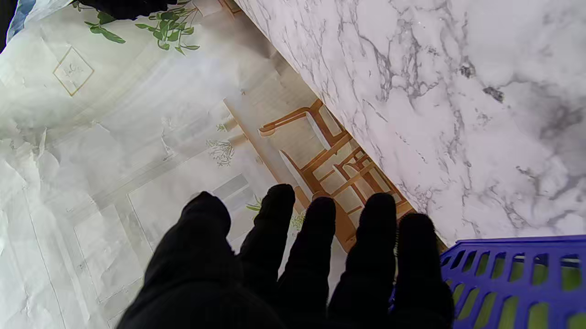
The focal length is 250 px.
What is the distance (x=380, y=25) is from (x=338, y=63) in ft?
0.416

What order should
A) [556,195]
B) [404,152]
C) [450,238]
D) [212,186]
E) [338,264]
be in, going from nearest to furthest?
[556,195], [404,152], [450,238], [338,264], [212,186]

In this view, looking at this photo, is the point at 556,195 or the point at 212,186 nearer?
the point at 556,195

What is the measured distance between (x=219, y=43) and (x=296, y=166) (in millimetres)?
415

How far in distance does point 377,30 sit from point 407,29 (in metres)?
0.041

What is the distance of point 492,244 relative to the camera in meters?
0.255

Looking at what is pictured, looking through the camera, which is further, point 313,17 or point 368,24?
point 313,17

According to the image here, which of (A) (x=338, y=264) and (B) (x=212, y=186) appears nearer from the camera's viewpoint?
(A) (x=338, y=264)

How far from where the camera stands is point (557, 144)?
14.8cm

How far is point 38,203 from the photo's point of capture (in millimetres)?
686

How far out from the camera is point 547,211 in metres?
0.182

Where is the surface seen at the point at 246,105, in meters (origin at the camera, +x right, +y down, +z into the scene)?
(-0.121, -0.204, 0.734)

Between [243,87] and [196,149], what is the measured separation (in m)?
0.225

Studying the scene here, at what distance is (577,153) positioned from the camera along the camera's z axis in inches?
5.51

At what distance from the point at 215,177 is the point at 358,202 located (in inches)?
15.26

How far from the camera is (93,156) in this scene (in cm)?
71.7

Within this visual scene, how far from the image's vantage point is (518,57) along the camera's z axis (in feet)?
0.457

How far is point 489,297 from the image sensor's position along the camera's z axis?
0.175 m

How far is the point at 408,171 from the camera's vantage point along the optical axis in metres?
0.354

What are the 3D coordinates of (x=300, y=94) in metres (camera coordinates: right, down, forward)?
(0.036, -0.228, 0.708)

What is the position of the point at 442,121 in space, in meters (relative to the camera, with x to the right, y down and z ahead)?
(0.142, -0.049, 0.228)

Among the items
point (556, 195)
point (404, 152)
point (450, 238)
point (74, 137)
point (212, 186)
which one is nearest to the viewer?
point (556, 195)

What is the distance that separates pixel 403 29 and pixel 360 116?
0.626ft
